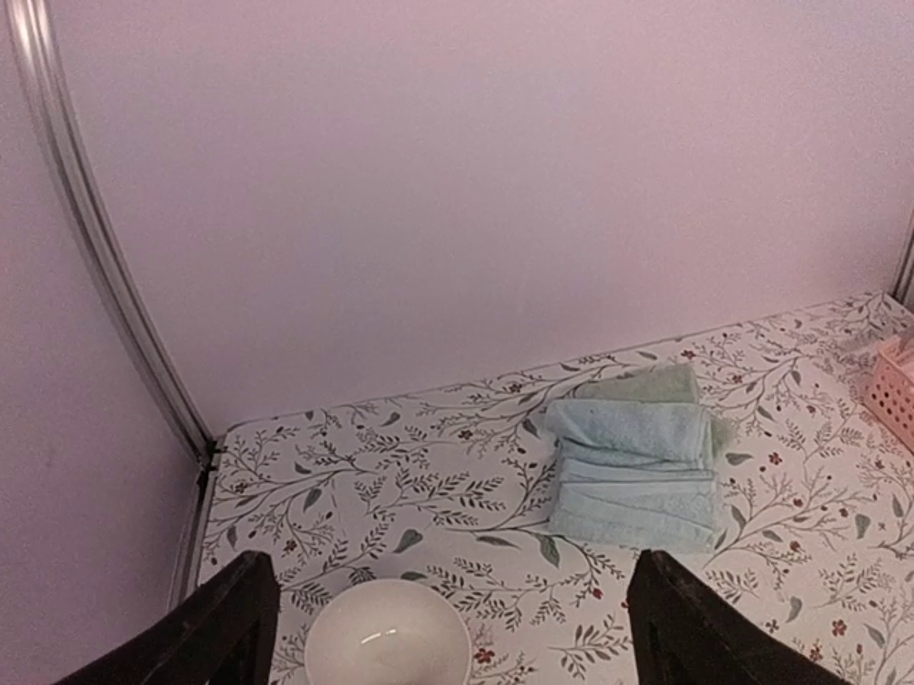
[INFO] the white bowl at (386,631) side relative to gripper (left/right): Left.
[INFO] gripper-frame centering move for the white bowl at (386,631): Left by 2.0 in / down by 10.2 in.
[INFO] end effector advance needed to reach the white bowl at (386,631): 5.3 in.
